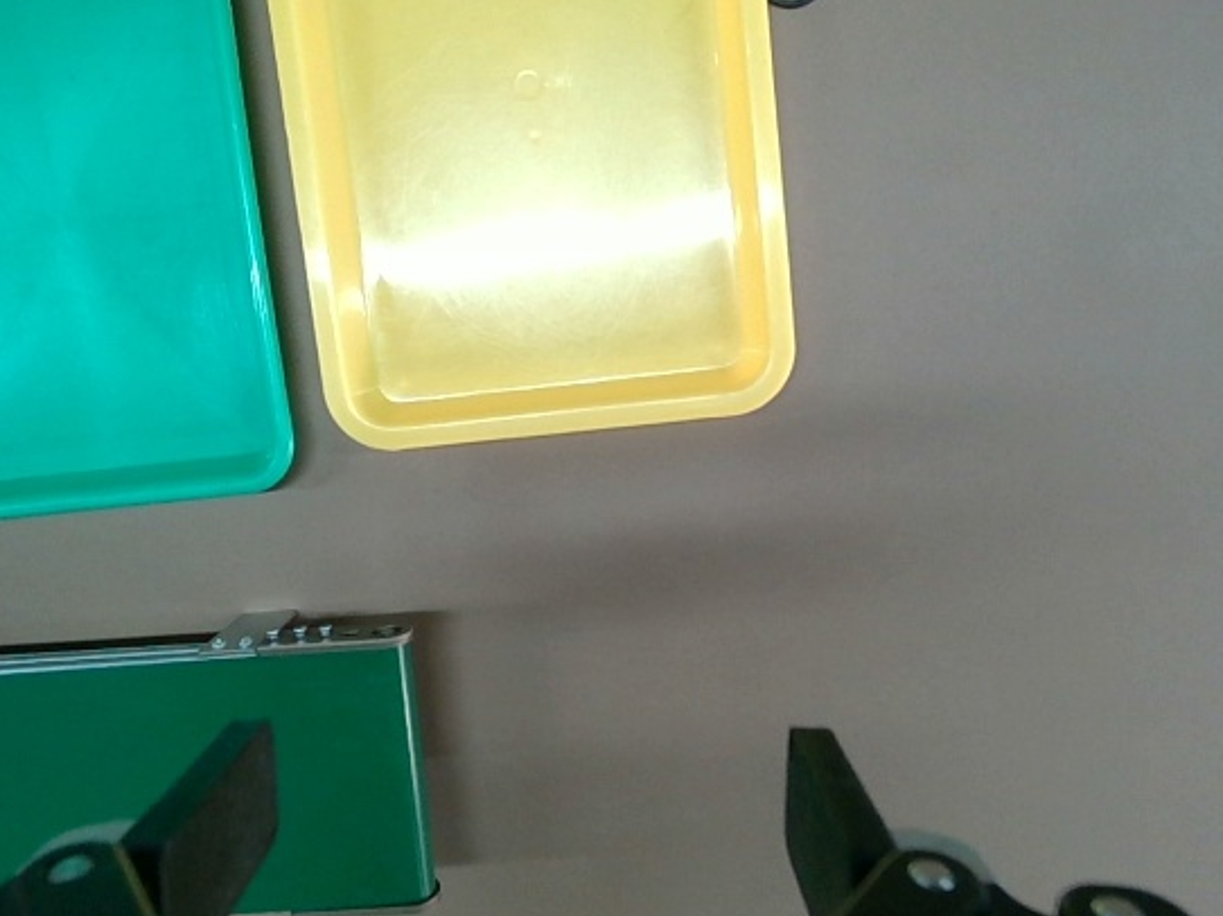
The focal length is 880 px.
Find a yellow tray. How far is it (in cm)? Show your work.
Pixel: (529, 66)
Edges: (294, 170), (775, 126)
Apparent size = √((775 − 294)² + (170 − 126)²) = 483 px
Physical size ≈ 26.3 cm
Distance = focal length × physical size ÷ apparent size = 880 × 26.3 ÷ 483 = 47.9 cm
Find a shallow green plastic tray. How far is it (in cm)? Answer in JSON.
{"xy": [77, 357], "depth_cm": 51.8}
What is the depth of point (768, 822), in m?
0.55
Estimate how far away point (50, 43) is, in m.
0.50
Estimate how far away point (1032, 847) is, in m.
0.55
